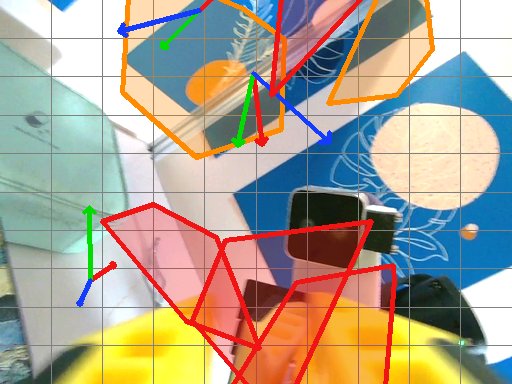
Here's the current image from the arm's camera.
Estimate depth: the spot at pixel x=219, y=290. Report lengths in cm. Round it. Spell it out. seventy-five centimetres
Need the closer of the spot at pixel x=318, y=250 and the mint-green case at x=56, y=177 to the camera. the spot at pixel x=318, y=250
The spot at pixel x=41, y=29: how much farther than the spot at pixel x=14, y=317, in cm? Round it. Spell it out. twenty-seven centimetres
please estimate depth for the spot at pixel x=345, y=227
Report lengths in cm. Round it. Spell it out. seventeen centimetres
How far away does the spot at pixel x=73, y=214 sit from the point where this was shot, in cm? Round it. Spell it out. thirty-six centimetres
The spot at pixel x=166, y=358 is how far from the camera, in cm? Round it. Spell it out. six centimetres
